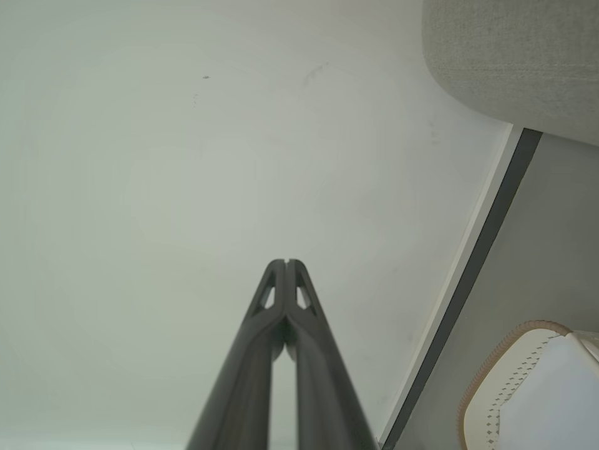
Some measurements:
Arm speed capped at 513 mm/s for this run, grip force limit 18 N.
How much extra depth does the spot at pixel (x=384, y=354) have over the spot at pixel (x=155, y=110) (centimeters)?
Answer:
About 29.3 cm.
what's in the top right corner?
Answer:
rounded grey fabric-covered item, maybe upholstery
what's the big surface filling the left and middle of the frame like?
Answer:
plain, pale, slightly scuffed surface
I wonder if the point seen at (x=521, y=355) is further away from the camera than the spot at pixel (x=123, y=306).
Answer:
No.
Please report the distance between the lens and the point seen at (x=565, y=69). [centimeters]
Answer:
About 19.3 cm.
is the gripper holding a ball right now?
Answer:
No, there's nothing between its fingers.
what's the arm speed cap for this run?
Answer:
The arm speed is capped at 513 mm/s.
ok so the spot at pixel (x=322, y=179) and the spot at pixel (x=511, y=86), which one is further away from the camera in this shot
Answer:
The spot at pixel (x=322, y=179).
